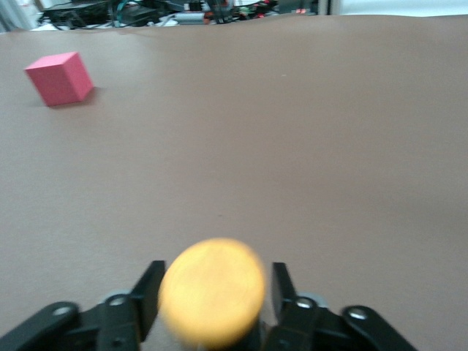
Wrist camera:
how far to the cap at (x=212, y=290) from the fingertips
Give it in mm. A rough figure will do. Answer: 48
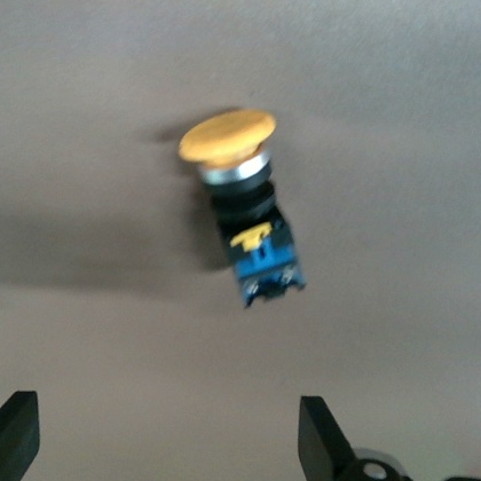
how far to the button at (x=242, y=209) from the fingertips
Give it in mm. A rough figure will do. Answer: 87
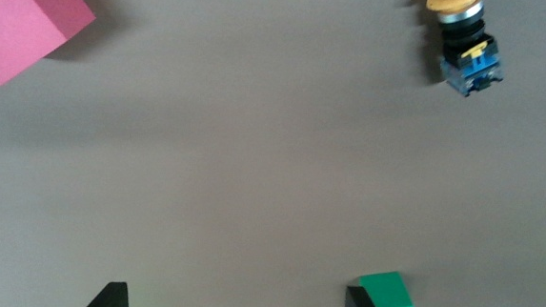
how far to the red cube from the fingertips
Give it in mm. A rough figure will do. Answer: 204
